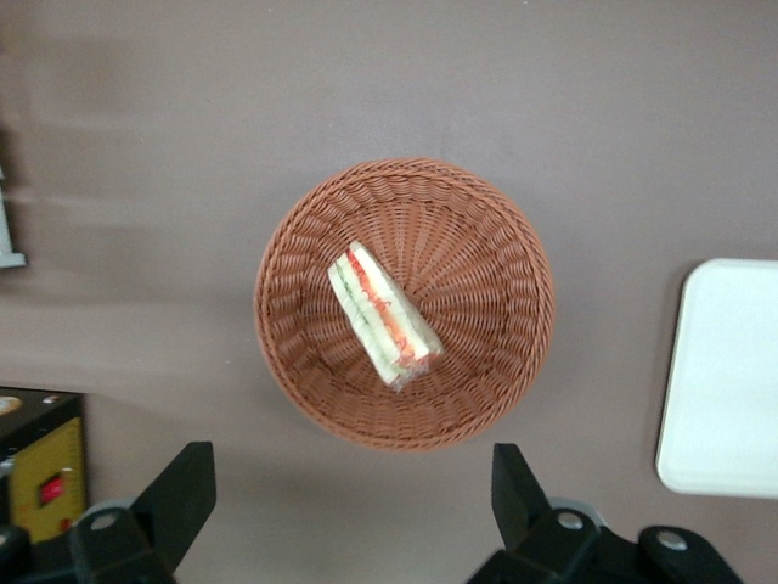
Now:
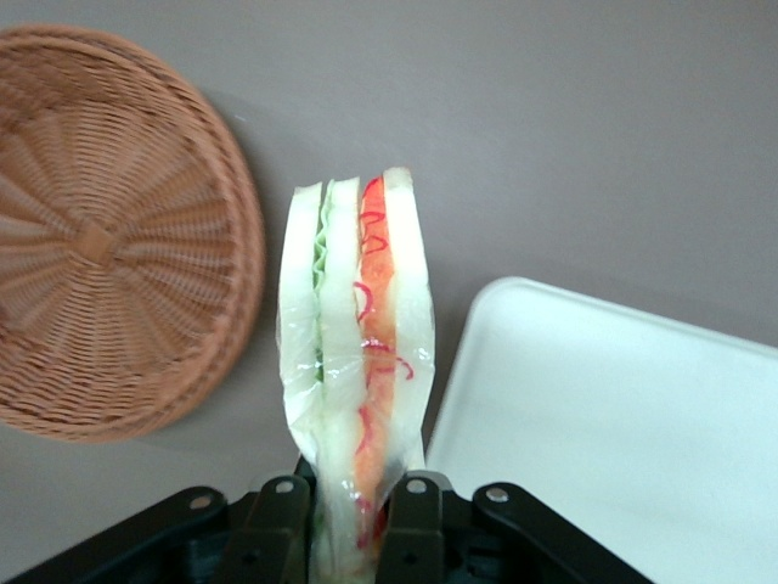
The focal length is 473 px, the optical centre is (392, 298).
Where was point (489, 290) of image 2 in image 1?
[696, 272]
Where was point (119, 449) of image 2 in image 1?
[432, 451]
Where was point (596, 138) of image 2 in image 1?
[753, 146]
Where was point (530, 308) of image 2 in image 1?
[724, 278]
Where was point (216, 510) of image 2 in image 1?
on the gripper
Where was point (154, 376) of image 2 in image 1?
[461, 390]
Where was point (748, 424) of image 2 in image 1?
out of view
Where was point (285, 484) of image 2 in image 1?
on the gripper
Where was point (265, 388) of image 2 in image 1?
[536, 380]
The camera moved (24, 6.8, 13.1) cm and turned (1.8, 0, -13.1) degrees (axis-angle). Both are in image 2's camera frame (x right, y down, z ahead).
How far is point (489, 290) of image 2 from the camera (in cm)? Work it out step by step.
Match in image 1: (696, 272)
Lens distortion: small
Without the rotation = (696, 272) rotated by (-1.8, 0, 13.1) degrees = (693, 356)
Shift in x = 693 − 489 = 204 px
Pixels from centre = 693 − 392 = 301 px
Depth = (focal length × move right − pixels from centre × move ahead) ÷ shift = (473 × 24 − 301 × 13.1) ÷ 204 = (11352 − 3943.1) ÷ 204 = 7408.9 ÷ 204 = 36.3 cm
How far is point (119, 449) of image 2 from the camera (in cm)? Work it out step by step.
Match in image 1: (432, 451)
Lens distortion: small
Without the rotation = (432, 451) rotated by (-1.8, 0, 13.1) degrees = (395, 473)
Shift in x = 395 − 119 = 276 px
Pixels from centre = 395 − 392 = 3 px
Depth = (focal length × move right − pixels from centre × move ahead) ÷ shift = (473 × 24 − 3 × 13.1) ÷ 276 = (11352 − 39.3) ÷ 276 = 11312.7 ÷ 276 = 41.0 cm
